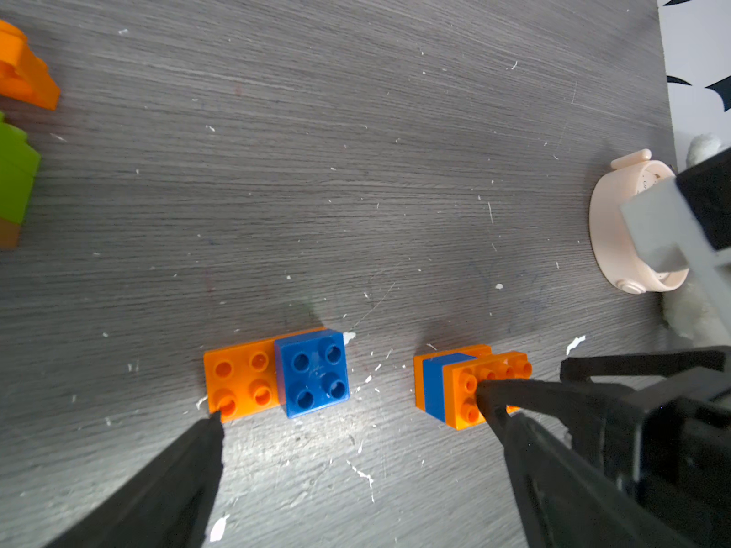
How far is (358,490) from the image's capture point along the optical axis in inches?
7.31

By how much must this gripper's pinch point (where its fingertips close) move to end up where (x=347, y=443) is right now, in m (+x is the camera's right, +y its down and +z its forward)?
(-0.008, 0.046, 0.087)

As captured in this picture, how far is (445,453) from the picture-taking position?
0.217 metres

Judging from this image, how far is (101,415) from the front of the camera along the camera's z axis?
0.130m

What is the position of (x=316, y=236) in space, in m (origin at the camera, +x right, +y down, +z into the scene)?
(-0.029, -0.021, 0.181)

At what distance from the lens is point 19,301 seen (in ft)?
0.392

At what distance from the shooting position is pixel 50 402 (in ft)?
0.404

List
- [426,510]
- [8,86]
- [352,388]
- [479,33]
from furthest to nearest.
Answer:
[479,33], [426,510], [352,388], [8,86]

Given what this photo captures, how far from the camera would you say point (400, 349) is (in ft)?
0.671

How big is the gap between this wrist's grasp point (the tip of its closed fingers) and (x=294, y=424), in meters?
0.087

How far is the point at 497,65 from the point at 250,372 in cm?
30.1

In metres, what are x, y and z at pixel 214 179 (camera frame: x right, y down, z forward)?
(-0.078, -0.046, 0.156)

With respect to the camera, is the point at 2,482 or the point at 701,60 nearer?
the point at 2,482

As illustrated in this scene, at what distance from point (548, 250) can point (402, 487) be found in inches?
8.84

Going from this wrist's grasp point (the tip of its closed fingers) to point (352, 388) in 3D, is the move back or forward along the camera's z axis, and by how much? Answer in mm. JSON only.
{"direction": "forward", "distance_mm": 90}

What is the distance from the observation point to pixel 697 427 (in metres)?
0.093

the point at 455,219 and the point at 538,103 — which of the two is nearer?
the point at 455,219

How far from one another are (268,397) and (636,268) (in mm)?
343

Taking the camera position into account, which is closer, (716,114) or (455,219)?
(455,219)

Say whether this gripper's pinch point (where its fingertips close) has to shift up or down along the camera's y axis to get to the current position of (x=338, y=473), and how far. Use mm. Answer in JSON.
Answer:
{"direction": "down", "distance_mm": 60}

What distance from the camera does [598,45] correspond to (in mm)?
358

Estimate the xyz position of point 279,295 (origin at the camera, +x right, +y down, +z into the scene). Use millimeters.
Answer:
(-48, 11, 169)

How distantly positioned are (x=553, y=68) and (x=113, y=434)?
0.435 metres

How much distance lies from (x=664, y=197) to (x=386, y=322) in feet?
0.462

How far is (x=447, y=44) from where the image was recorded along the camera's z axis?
24.0 cm

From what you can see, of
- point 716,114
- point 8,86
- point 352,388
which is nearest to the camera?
point 8,86

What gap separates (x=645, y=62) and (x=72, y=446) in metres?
0.678
